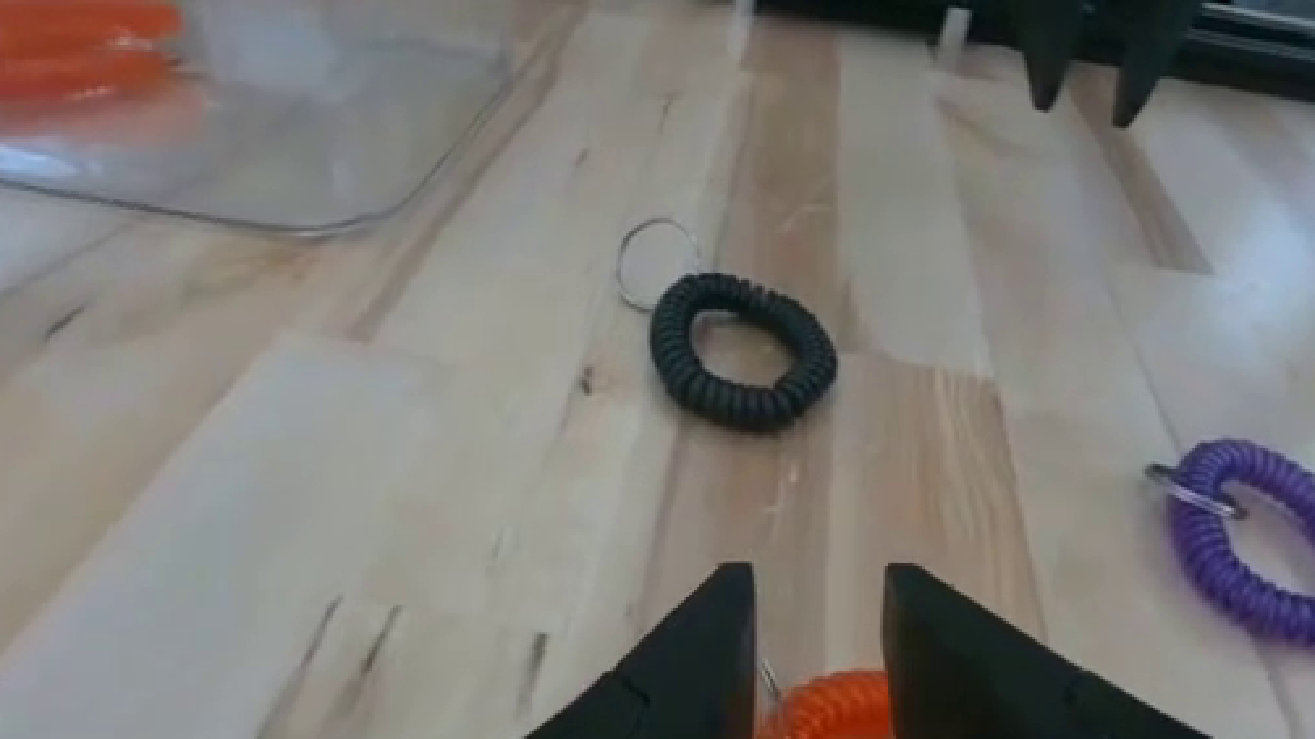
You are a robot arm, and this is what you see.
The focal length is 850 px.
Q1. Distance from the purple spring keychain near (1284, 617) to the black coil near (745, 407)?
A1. 11.8cm.

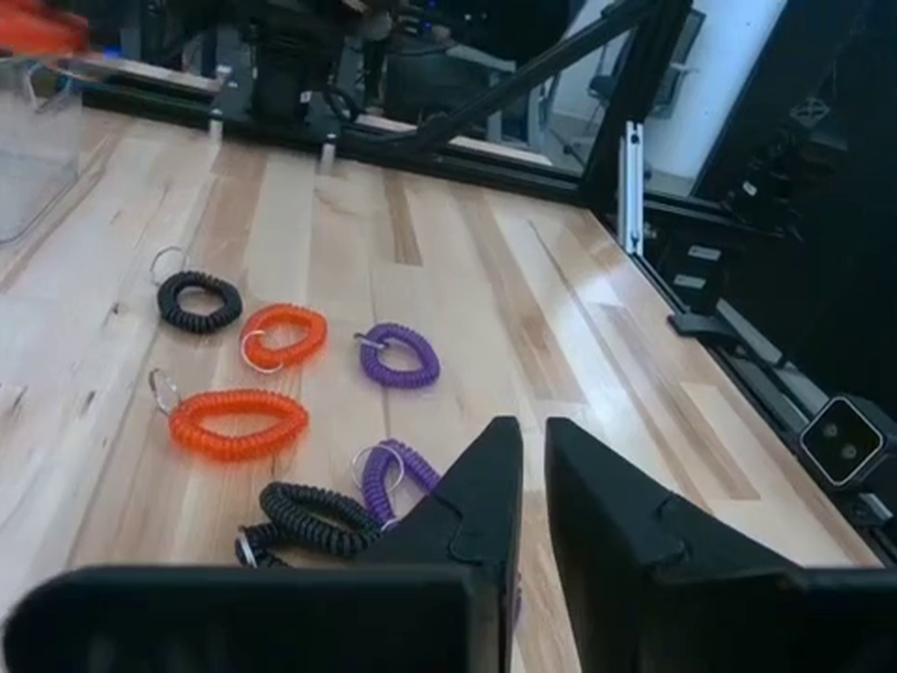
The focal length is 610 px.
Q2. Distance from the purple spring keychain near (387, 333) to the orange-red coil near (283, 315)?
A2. 6.3cm.

